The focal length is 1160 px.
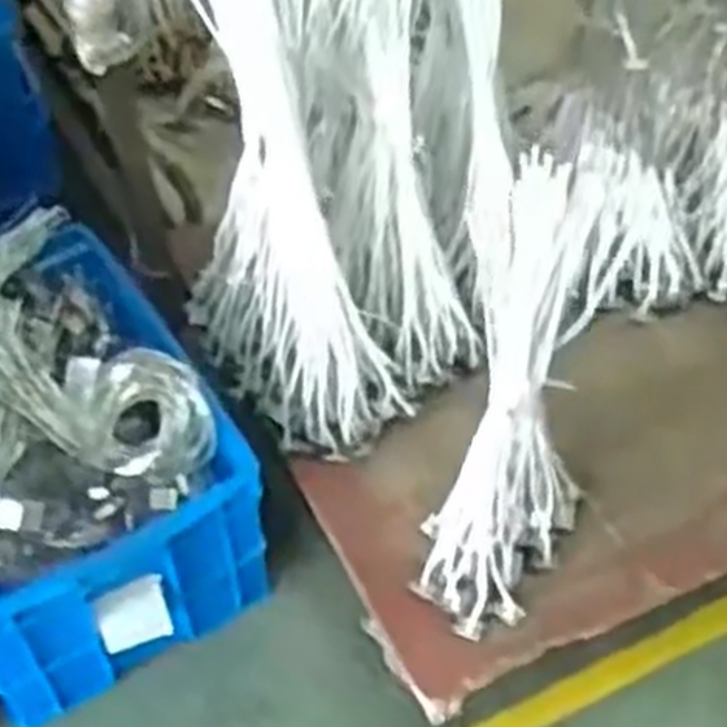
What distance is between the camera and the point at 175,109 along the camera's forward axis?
1929mm

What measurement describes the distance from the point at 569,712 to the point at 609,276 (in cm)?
59.1

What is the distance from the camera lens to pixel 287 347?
60.02 inches

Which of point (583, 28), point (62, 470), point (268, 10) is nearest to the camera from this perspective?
point (268, 10)

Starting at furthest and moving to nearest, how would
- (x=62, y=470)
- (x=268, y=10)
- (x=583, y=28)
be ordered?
(x=583, y=28) → (x=62, y=470) → (x=268, y=10)

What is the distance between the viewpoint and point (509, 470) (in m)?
1.374

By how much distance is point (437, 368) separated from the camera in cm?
158.7

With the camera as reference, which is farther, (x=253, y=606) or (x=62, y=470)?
(x=253, y=606)

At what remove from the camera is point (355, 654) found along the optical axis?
1577 millimetres

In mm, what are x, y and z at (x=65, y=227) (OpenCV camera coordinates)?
(-404, -184, 1575)

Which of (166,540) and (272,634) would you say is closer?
(166,540)

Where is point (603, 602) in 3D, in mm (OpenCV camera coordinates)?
(296, 295, 1429)

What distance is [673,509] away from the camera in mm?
1538

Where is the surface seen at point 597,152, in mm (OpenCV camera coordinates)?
(311, -280, 1586)

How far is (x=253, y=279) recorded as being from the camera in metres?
1.550

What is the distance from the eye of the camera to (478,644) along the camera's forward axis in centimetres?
141.6

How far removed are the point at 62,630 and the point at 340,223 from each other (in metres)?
0.638

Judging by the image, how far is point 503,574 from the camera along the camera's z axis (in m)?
1.424

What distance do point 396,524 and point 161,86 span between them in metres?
0.875

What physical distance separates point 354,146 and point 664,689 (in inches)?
31.82

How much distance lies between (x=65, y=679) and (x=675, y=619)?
80.3 centimetres

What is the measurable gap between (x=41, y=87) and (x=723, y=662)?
129.8 cm

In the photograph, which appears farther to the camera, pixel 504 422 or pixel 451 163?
pixel 451 163
